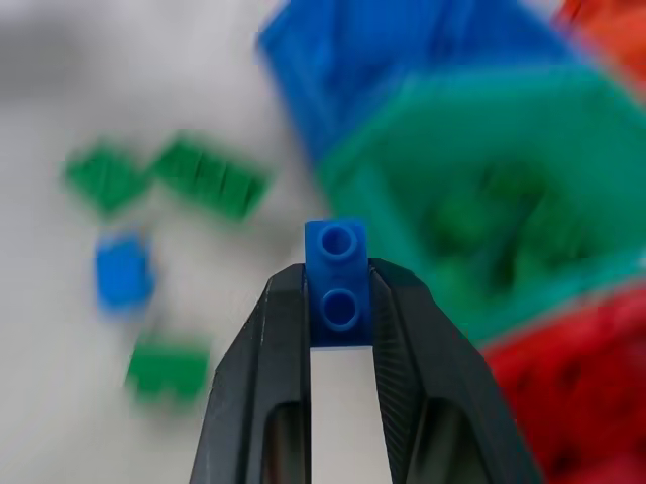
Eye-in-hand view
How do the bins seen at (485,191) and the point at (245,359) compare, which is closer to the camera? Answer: the point at (245,359)
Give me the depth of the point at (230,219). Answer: about 22.9 centimetres
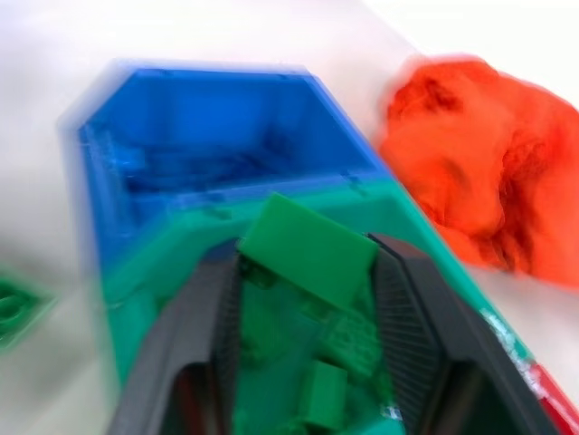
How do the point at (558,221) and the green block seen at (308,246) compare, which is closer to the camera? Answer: the green block seen at (308,246)
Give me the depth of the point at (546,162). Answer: about 31.2 centimetres
